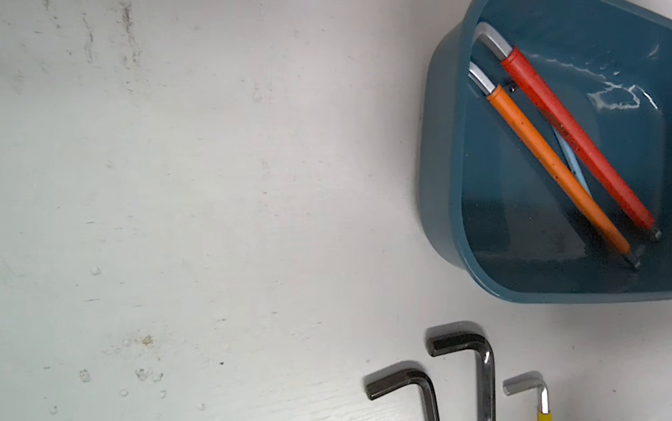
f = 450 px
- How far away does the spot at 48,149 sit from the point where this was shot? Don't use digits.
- Twenty-three centimetres.
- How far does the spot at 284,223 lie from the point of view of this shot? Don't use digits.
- Twenty-five centimetres.
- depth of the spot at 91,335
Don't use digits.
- Twenty-three centimetres.
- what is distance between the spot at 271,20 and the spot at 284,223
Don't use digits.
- Ten centimetres.
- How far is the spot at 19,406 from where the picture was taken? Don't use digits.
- Twenty-three centimetres.
